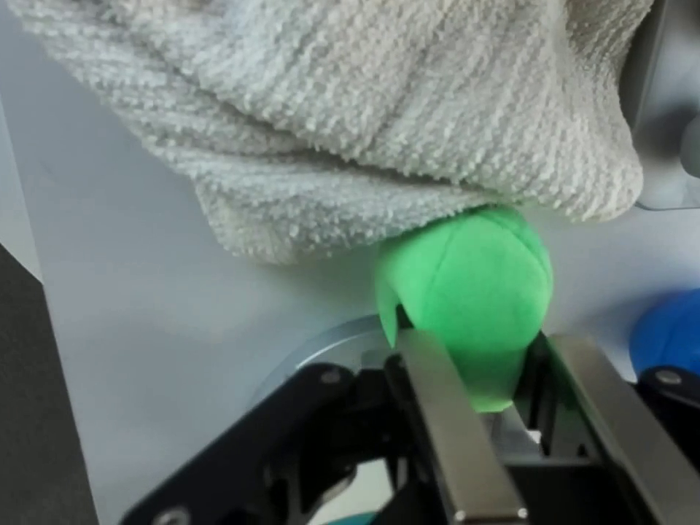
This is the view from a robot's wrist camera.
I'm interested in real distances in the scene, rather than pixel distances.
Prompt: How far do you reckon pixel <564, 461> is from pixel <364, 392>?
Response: approx 43mm

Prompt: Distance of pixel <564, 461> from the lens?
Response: Roughly 95mm from the viewpoint.

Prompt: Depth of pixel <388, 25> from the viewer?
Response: Somewhere near 131mm.

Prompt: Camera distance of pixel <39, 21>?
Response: Somewhere near 123mm.

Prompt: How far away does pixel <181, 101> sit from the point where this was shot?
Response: I'd estimate 130mm.

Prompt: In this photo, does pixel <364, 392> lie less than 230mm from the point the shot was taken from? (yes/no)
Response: Yes.

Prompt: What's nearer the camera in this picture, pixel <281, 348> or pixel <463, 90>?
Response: That would be pixel <463, 90>.

